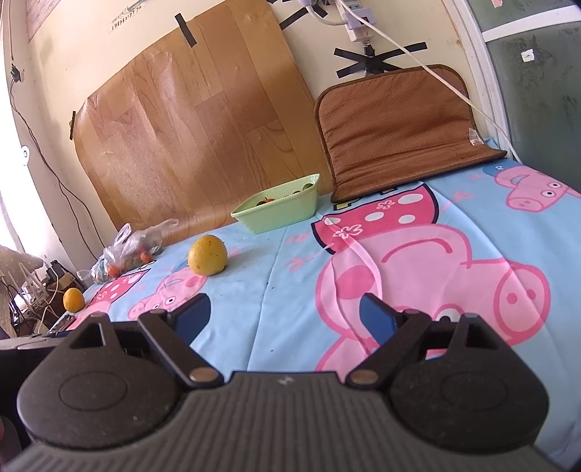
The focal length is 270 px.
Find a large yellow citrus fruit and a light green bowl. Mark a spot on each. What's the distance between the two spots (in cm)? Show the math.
Large yellow citrus fruit: at (207, 255), depth ≈ 38.9 cm
Light green bowl: at (280, 209), depth ≈ 46.6 cm
Offset in the image plane ≈ 13.0 cm
Depth offset = 46.6 − 38.9 = 7.7 cm
Distance = √(offset in the image plane² + depth offset²) = √(13.0² + 7.7²) = 15.1 cm
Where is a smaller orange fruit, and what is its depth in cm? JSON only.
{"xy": [73, 300], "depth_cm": 50.9}
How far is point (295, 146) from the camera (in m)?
0.61
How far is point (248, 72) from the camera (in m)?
0.53
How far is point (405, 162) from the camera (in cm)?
53.4
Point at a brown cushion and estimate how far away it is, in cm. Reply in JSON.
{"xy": [399, 131], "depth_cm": 53.2}
